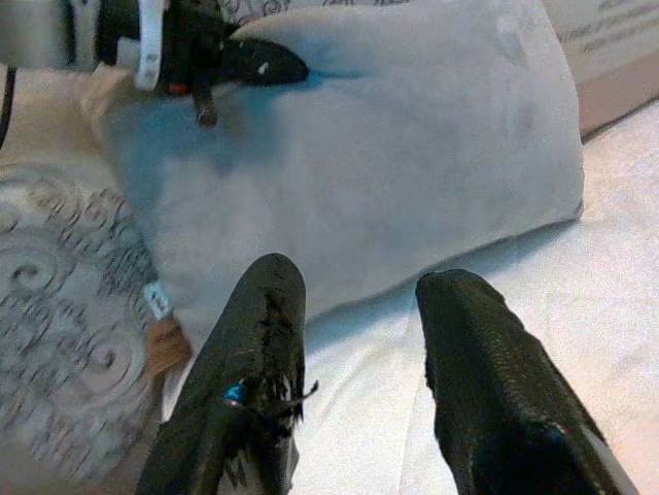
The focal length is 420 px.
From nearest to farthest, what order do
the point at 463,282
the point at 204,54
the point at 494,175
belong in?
the point at 463,282, the point at 204,54, the point at 494,175

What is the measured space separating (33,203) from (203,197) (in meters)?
0.116

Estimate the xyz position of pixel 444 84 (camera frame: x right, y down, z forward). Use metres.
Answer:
(0.090, -0.125, 0.327)

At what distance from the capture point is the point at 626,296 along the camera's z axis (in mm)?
340

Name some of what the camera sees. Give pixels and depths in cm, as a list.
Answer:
- small white tag (157, 300): 32.4 cm

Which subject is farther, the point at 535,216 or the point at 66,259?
the point at 535,216

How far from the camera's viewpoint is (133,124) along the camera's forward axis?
0.309 metres

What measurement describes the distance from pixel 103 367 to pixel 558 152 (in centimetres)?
41.1

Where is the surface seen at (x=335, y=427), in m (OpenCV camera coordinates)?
(0.005, 0.125, 0.291)

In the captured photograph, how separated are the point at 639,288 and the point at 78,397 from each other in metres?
0.444

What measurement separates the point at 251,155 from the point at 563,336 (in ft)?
0.886

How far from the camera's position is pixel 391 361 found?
328 millimetres

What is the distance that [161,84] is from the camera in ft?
0.954

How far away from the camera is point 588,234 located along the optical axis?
41.6cm

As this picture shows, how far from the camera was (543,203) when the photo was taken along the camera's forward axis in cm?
38.3

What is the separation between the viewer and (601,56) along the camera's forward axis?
520 millimetres

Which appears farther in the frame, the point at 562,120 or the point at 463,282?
the point at 562,120

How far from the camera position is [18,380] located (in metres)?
0.293
